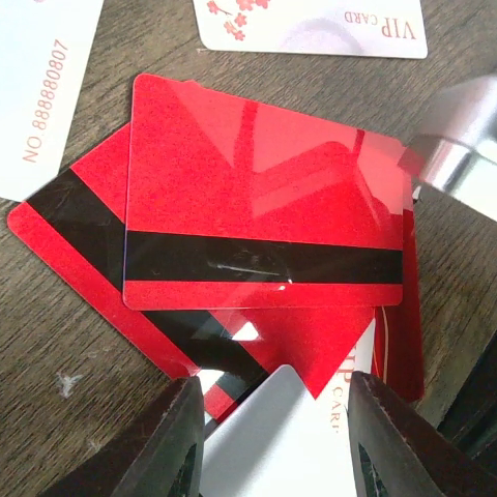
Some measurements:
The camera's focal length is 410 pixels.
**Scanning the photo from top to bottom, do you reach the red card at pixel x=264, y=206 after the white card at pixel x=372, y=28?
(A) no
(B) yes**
B

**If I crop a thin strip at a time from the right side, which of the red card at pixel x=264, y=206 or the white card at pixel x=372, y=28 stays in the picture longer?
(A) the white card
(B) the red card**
B

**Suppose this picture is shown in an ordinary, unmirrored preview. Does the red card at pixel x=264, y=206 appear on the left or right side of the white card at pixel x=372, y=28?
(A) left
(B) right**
A

